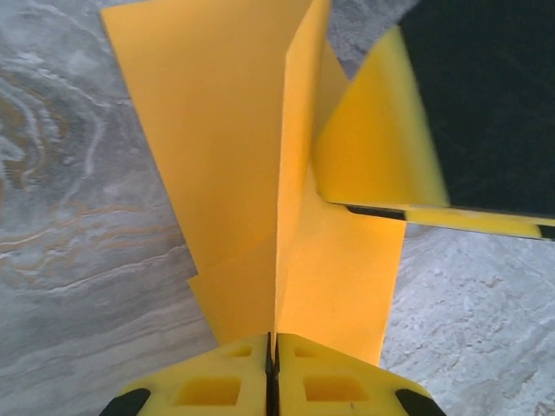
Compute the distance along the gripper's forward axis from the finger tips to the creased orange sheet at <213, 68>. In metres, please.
About 0.079 m

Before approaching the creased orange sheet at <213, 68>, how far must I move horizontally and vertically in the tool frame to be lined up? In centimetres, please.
Left 2.3 cm and up 6.5 cm

